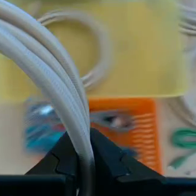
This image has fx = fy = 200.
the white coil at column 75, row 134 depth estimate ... 0.076 m
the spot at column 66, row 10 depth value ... 0.314 m
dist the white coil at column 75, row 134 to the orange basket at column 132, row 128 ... 0.223 m
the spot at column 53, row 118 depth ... 0.225 m
